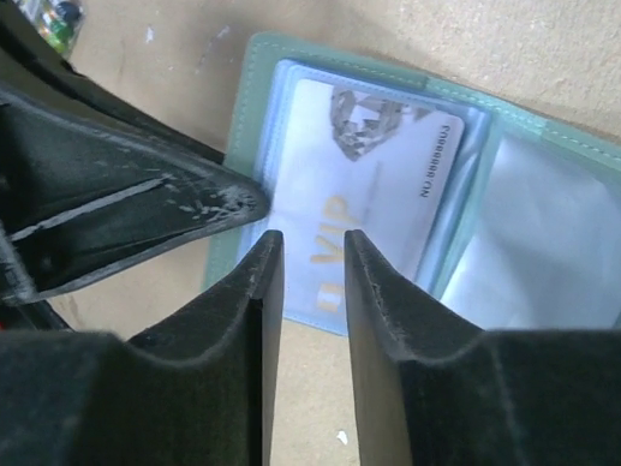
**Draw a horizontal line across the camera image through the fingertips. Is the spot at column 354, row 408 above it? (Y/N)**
N.

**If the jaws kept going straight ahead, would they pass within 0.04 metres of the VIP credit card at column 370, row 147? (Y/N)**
Y

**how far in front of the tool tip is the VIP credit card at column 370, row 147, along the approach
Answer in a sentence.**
Along the gripper's pointing direction, the VIP credit card at column 370, row 147 lies ahead of the fingertips by 3 centimetres.

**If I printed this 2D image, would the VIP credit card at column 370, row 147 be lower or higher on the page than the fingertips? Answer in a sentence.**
The VIP credit card at column 370, row 147 is higher in the 2D image.

